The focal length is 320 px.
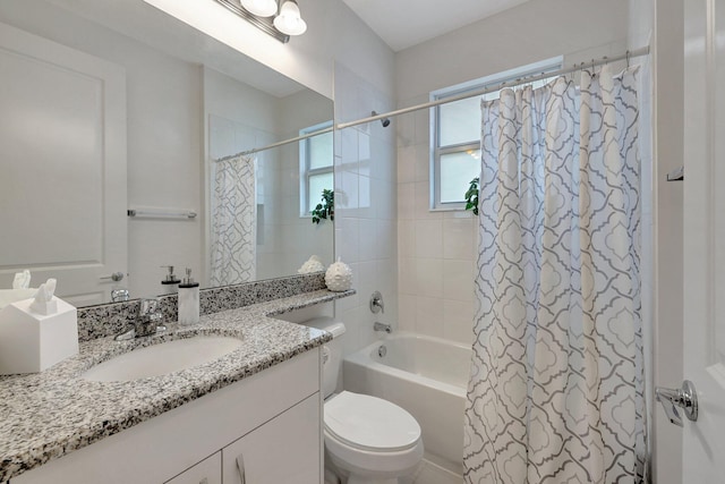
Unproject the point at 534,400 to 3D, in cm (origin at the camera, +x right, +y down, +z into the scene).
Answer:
(73, 67, 135)

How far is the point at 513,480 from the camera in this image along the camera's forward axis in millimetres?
1353

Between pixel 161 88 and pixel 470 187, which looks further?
pixel 470 187

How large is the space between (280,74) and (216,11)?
0.35 metres

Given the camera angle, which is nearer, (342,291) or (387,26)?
(342,291)

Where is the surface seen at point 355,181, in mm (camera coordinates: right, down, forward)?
(-48, -389, 2062)

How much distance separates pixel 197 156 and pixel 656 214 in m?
1.58

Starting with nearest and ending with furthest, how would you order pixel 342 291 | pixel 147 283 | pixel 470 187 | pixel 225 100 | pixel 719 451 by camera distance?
pixel 719 451
pixel 147 283
pixel 225 100
pixel 342 291
pixel 470 187

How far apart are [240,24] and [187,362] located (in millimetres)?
1383

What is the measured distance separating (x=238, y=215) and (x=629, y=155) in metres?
1.63

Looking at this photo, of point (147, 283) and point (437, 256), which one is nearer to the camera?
point (147, 283)

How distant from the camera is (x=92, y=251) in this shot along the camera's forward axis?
965 millimetres

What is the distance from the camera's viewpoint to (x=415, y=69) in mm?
2449

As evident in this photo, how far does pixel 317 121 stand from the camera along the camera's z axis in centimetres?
180

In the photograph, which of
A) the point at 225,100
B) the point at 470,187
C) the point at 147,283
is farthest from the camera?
the point at 470,187

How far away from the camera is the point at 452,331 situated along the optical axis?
2307 mm

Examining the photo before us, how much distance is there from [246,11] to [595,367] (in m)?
2.07

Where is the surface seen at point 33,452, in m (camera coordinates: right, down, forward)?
(-0.45, 0.29, 0.44)

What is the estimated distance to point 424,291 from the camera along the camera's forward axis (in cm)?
243

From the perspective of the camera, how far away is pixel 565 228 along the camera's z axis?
134 cm

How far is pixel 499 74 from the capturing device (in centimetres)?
213

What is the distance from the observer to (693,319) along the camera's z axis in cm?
56

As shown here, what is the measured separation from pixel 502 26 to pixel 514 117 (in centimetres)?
102
